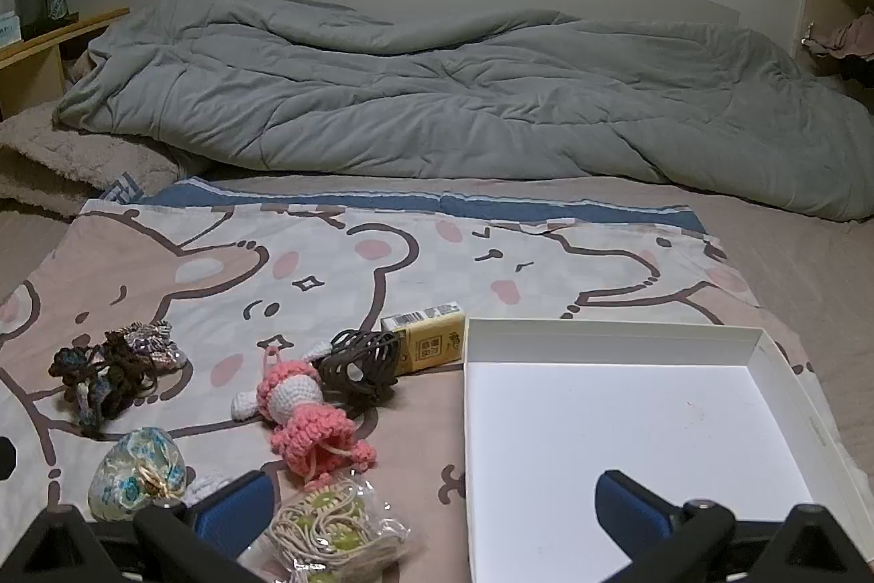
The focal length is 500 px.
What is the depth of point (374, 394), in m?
0.418
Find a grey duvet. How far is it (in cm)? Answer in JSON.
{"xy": [261, 83], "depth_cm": 76.4}
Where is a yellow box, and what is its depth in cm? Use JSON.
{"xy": [433, 335], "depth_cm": 44.1}
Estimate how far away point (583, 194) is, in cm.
76.6
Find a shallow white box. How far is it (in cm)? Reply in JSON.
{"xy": [697, 410], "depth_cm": 42.0}
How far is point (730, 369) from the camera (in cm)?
46.1
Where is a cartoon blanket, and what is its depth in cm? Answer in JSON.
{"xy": [251, 274], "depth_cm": 55.4}
